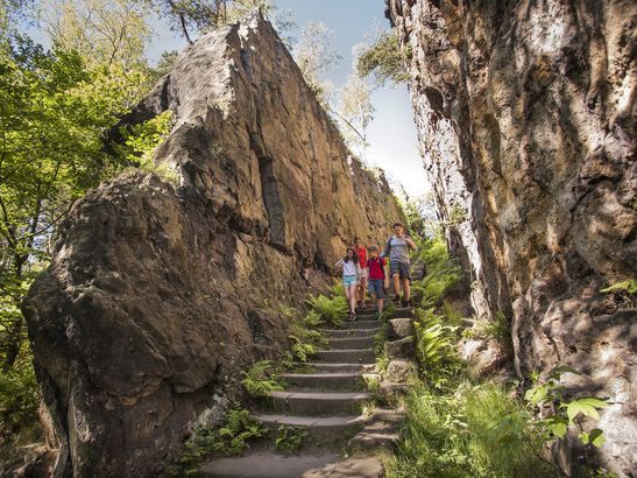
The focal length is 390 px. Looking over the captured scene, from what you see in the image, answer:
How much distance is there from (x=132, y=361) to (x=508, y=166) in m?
5.54

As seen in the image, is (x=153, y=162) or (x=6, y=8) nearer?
(x=153, y=162)

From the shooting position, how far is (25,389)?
22.7ft

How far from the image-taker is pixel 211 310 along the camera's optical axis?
22.1ft

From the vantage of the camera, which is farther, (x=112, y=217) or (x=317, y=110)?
(x=317, y=110)

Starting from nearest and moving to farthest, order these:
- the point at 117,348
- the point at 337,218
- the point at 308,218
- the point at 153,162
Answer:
the point at 117,348, the point at 153,162, the point at 308,218, the point at 337,218

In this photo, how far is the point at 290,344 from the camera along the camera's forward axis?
8.32 meters

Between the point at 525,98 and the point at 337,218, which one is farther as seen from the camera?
the point at 337,218

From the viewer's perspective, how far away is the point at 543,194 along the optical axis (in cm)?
489

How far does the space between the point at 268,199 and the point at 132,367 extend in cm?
679

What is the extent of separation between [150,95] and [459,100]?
29.8 feet

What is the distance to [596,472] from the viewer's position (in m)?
3.25

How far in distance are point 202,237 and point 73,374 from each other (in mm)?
3446

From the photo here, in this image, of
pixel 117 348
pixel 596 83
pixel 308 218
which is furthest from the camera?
pixel 308 218

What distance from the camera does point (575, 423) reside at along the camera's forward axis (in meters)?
3.42

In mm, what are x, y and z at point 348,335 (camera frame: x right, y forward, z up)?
(703, 9238, -2245)

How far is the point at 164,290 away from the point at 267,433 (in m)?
2.59

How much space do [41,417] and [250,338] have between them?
3339 mm

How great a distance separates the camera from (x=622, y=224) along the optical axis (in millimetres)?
3747

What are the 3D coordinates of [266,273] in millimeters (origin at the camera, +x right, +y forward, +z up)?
(-1254, 9396, -819)

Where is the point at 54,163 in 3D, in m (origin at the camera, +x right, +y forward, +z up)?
(-6.08, 8.98, 1.73)

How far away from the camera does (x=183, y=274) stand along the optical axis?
6486mm

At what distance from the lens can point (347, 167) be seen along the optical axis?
61.1 ft
